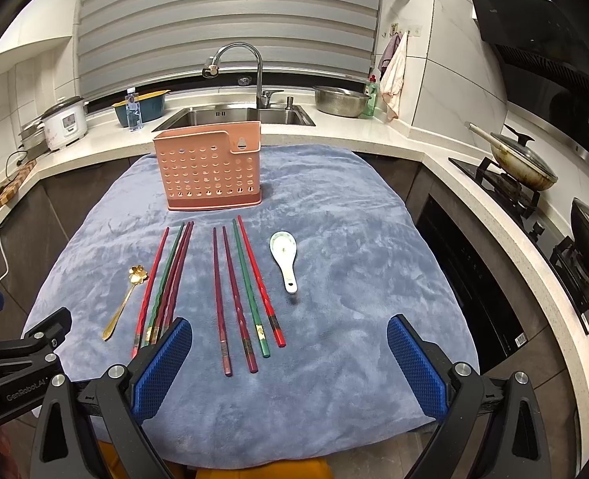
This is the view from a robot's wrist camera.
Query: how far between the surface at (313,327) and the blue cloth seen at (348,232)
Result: Approximately 0.185 m
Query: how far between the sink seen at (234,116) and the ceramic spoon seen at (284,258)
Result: Approximately 0.976 m
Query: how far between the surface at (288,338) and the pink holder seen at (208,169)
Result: Approximately 0.295 m
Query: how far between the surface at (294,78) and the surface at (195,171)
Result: Approximately 1.029 m
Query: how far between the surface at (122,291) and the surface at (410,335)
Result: Approximately 0.344 m
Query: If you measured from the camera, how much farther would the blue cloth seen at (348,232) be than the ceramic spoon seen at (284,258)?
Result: Approximately 0.061 m
